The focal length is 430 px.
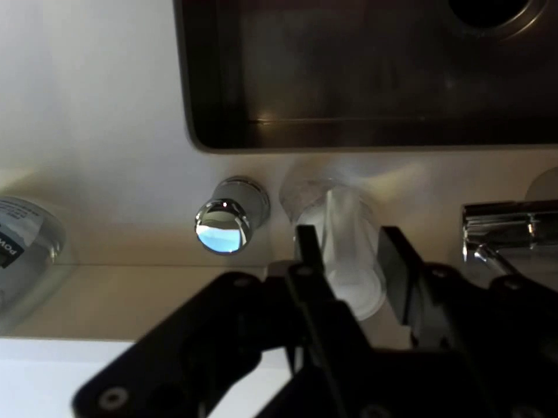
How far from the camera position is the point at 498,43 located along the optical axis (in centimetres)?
45.1

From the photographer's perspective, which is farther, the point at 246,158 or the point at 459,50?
the point at 459,50

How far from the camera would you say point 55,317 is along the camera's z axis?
0.987ft

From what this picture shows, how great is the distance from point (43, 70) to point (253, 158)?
0.552ft

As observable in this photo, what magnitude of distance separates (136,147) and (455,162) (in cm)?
24.5

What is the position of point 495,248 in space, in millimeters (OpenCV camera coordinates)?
(128, 23, 256)

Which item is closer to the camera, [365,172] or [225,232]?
[225,232]

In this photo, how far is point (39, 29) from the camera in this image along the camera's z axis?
11.93 inches

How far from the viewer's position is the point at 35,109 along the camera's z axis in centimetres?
32.4

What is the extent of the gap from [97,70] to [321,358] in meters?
0.299

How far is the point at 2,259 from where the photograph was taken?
0.288 meters

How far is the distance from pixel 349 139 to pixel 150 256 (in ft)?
0.805

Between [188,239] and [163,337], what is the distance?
267 millimetres

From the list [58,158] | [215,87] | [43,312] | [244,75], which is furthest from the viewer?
[244,75]

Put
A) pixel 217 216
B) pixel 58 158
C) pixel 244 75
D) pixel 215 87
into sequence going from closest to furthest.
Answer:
1. pixel 217 216
2. pixel 58 158
3. pixel 215 87
4. pixel 244 75

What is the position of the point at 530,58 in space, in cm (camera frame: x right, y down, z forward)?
(26.4, -15.9, 45.5)

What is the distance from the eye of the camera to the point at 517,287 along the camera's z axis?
4.73 inches

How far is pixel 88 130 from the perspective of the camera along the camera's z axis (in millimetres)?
329

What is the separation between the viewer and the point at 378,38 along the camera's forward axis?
45.3 cm

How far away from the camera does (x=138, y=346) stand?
0.093m

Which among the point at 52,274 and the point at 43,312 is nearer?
the point at 43,312

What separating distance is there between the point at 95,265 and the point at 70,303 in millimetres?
59

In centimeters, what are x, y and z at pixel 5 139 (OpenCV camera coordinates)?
(-21.7, -5.6, 33.4)
